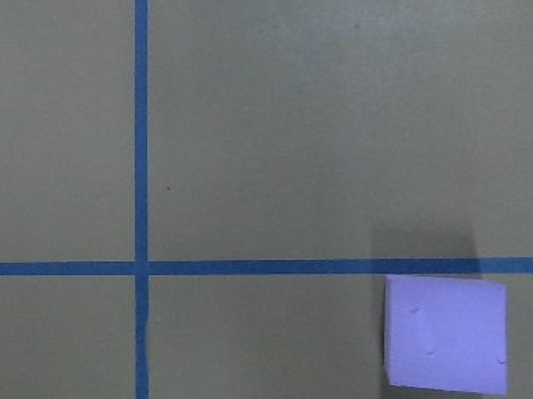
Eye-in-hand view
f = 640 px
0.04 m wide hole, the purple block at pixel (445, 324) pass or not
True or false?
false

